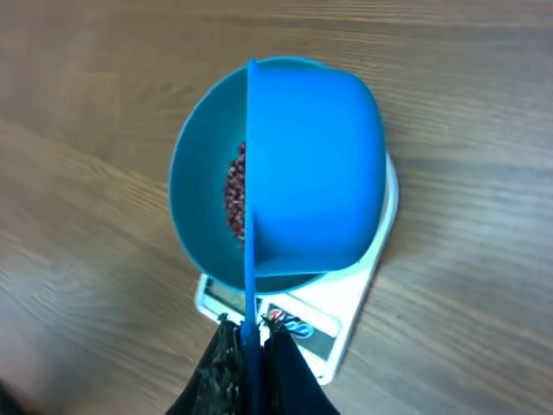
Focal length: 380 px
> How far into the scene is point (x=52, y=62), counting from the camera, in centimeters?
58.6
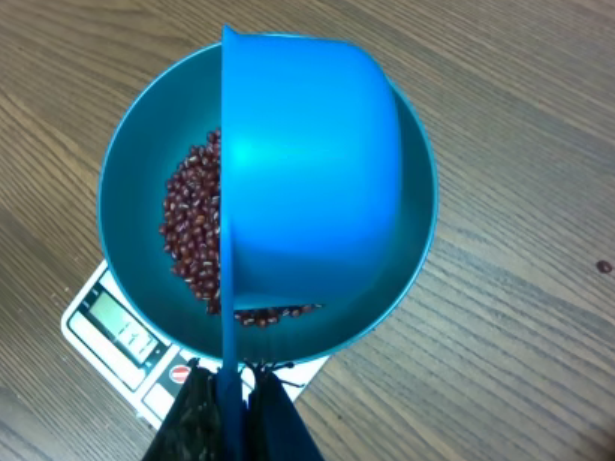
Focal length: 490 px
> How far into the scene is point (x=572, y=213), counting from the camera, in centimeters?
33.2
